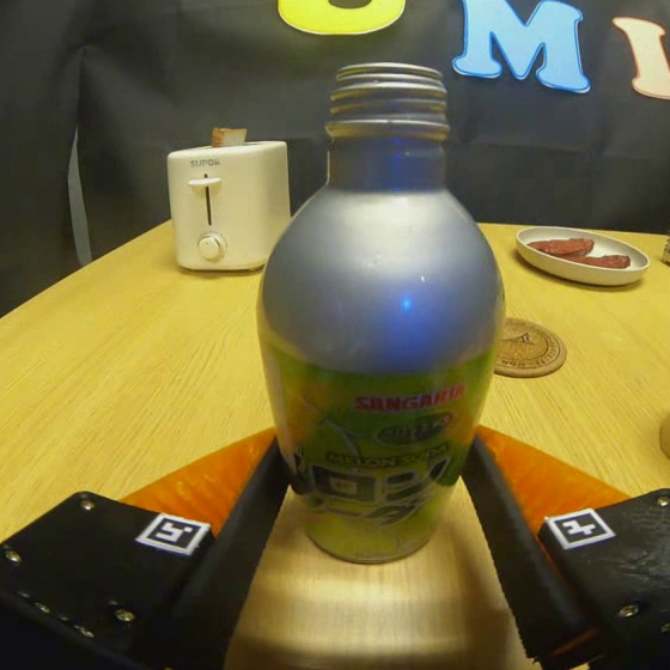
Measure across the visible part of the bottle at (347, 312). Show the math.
Real size ~ 5.8 cm
Opposite edges: (259, 312), (503, 312)
Size in pixels = 503 - 259 = 244 px
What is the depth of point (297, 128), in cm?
71.2
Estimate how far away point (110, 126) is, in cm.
66.4
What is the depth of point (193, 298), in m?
0.373
